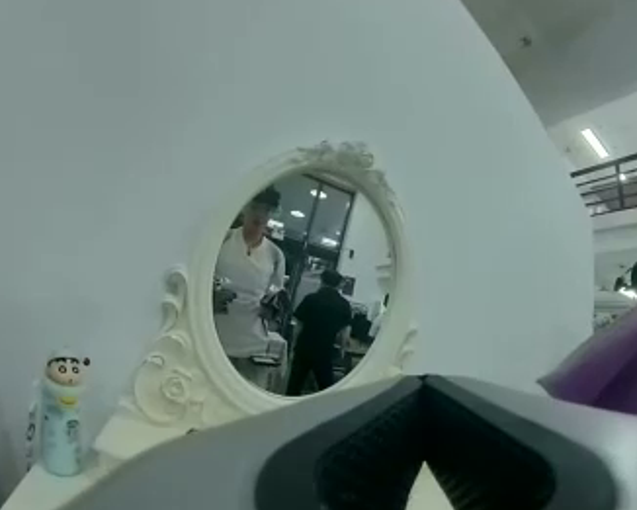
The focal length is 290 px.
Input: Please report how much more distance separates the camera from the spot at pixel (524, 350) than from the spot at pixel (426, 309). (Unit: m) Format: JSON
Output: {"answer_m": 0.155}
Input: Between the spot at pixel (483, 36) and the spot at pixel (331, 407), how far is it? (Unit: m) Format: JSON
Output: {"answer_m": 1.740}
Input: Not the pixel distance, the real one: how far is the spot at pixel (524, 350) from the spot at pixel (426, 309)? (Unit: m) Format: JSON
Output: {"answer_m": 0.569}
